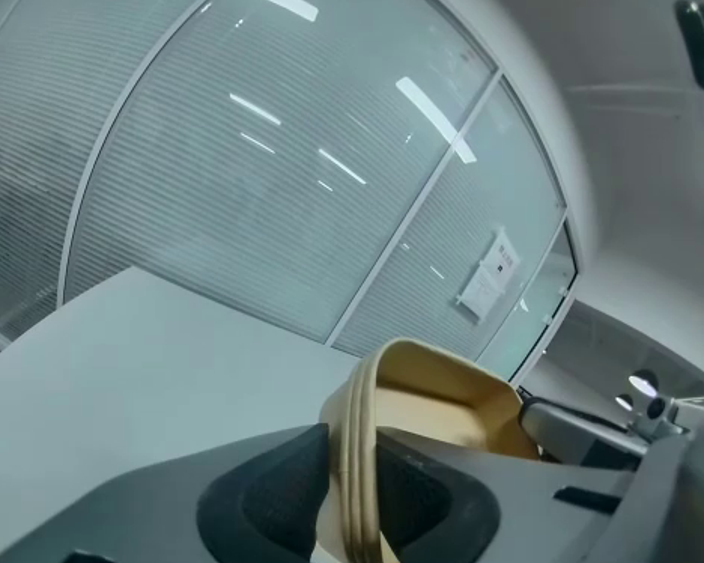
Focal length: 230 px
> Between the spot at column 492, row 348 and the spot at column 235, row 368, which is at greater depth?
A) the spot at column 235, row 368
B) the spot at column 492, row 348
B
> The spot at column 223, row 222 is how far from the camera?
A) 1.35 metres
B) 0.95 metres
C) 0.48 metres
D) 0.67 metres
D
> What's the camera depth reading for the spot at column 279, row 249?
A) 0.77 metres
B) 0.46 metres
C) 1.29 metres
A
